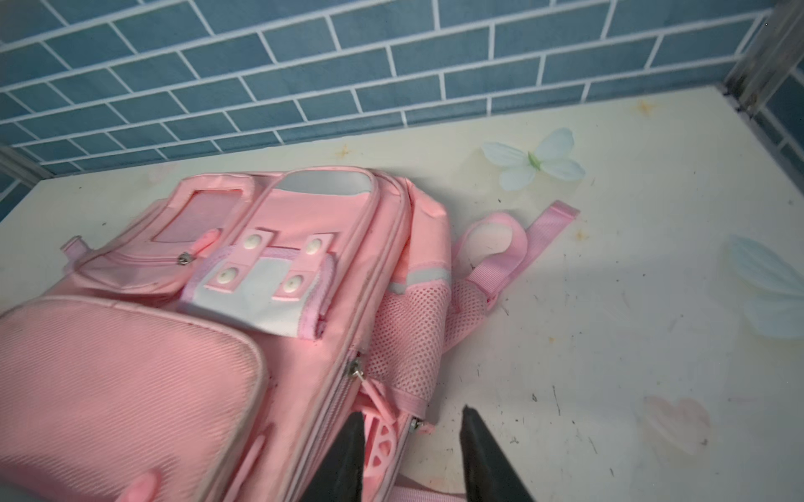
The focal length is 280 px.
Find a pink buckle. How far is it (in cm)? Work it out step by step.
Location: (305, 267)
Edge pixels: (285, 300), (325, 233)
Size in pixels = √((325 − 285)² + (300 − 233)²) = 78 px
Physical size ≈ 5.9 cm
Distance = focal length × physical size ÷ size in pixels = 280 × 5.9 ÷ 78 = 21.2 cm
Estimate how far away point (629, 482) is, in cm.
18.0
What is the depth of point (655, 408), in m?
0.196
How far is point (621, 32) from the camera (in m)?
0.311
